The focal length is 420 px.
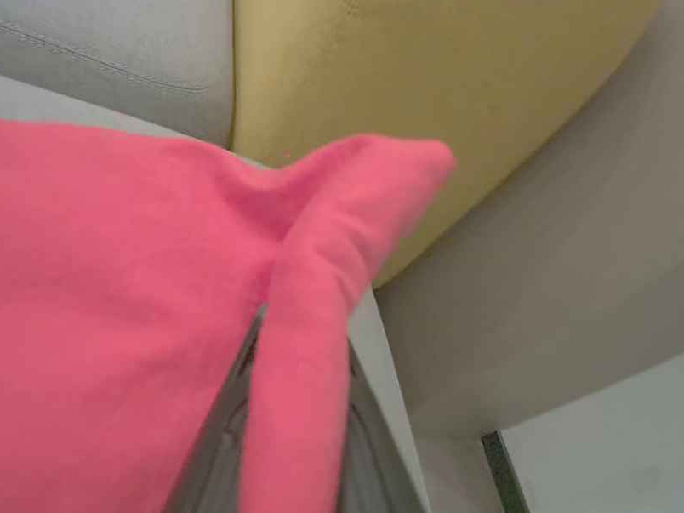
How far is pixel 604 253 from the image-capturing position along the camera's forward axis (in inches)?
17.47

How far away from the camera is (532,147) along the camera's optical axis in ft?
1.589

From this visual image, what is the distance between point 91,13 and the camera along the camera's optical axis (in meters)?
0.388

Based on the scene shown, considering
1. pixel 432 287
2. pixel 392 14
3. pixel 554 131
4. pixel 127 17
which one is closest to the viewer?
pixel 392 14

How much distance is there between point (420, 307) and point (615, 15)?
38.1 centimetres

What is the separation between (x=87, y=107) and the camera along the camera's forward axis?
1.013 ft

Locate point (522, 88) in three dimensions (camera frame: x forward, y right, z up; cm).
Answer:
(42.3, 16.9, 15.7)

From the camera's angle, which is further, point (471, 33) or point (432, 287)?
point (432, 287)

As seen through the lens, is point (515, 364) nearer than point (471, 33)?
No

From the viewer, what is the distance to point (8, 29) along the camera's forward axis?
1.097 ft

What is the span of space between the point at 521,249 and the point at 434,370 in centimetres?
19.5

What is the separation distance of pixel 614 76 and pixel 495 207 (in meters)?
0.175

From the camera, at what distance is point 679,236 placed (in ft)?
1.303

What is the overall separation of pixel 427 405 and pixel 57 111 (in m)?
0.552

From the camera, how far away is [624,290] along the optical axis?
0.422 meters

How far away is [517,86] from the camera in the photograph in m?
0.420

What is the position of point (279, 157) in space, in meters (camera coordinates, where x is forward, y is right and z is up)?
(0.448, -0.067, 0.105)

